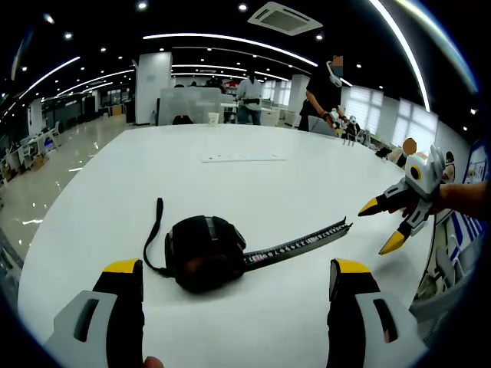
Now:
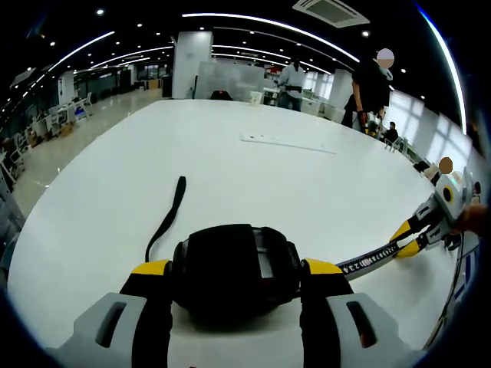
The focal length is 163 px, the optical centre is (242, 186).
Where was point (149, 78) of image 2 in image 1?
[113, 104]
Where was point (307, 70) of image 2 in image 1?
[264, 79]
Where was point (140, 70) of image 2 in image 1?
[104, 95]
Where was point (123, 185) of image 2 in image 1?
[113, 210]
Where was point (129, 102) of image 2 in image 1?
[94, 130]
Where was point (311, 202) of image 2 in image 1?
[262, 203]
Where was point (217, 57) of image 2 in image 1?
[177, 76]
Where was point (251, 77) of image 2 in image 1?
[209, 96]
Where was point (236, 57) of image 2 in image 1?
[195, 75]
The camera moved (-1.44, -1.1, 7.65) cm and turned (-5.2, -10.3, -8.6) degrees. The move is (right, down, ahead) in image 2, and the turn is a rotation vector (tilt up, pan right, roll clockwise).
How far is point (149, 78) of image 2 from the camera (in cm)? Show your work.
In image 1: (113, 104)
Lens distortion: too large to triangulate
Depth by eye ≈ 393.6 cm
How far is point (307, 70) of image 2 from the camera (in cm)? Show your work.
In image 1: (264, 79)
Lens distortion: too large to triangulate
Depth by eye ≈ 486.1 cm
